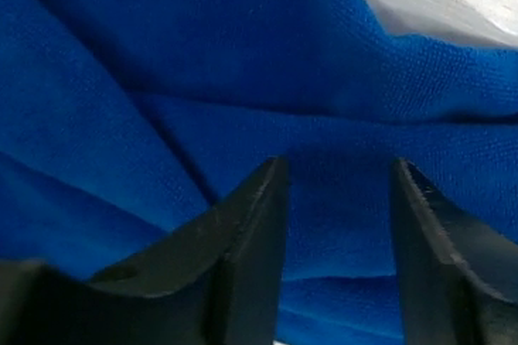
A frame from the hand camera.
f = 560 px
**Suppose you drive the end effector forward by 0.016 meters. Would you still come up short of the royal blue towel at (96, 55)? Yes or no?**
yes

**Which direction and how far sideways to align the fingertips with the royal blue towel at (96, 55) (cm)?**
left by 7.2 centimeters

